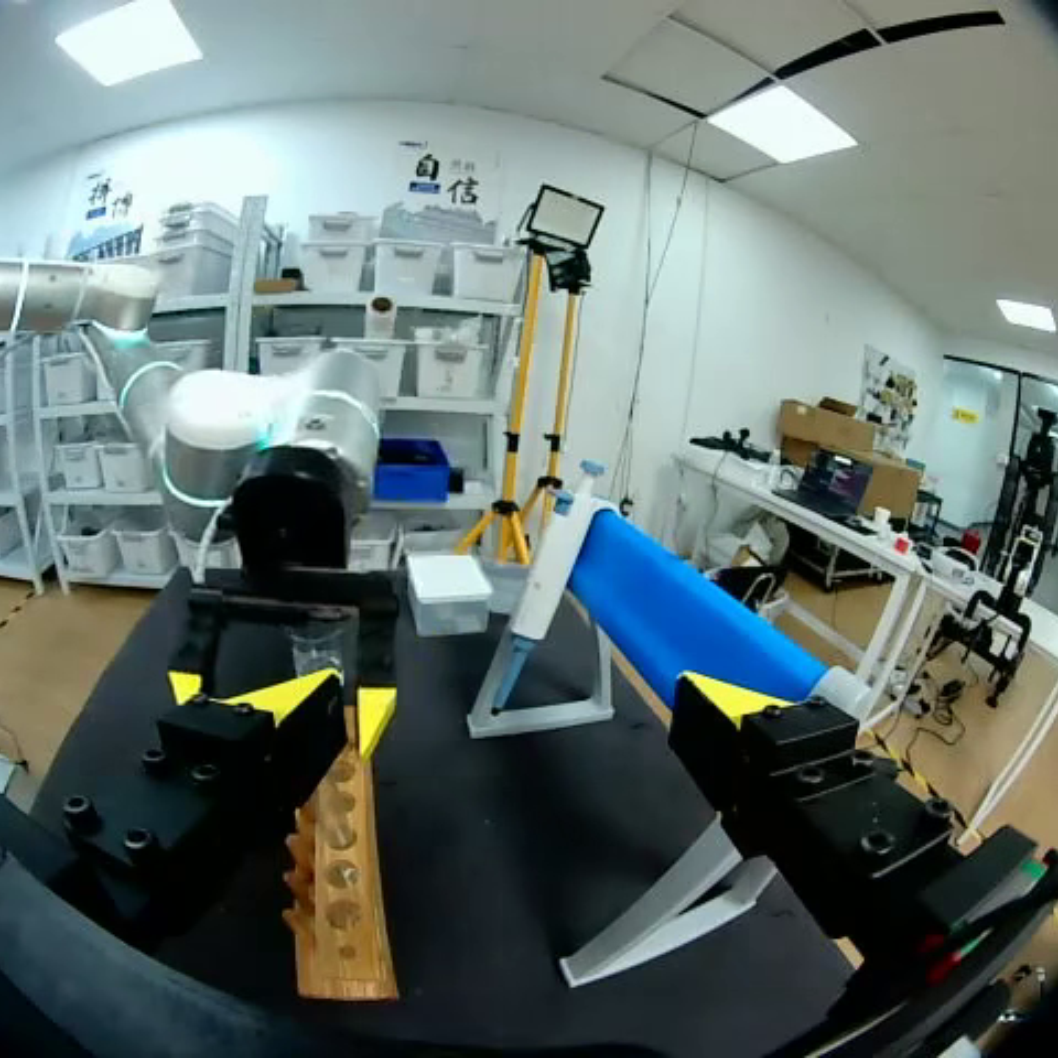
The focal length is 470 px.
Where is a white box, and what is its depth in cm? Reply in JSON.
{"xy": [450, 594], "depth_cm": 61.8}
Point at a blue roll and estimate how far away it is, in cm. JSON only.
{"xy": [666, 616], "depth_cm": 24.9}
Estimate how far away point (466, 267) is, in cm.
166.9
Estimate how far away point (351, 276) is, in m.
1.644
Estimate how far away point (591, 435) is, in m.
2.596
